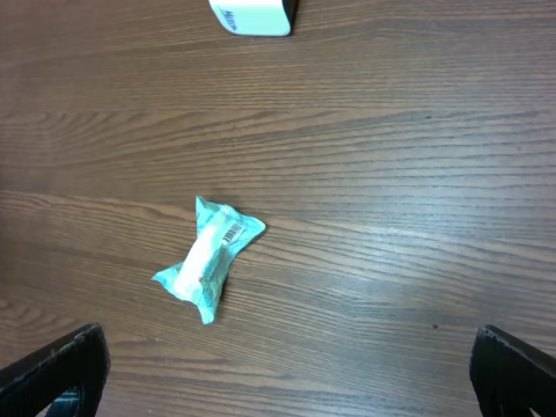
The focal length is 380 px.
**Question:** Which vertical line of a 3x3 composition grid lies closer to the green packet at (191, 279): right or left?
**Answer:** left

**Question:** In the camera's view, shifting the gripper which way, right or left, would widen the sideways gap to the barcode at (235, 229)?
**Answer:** right

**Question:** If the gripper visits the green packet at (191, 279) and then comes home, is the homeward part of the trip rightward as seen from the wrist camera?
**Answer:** yes

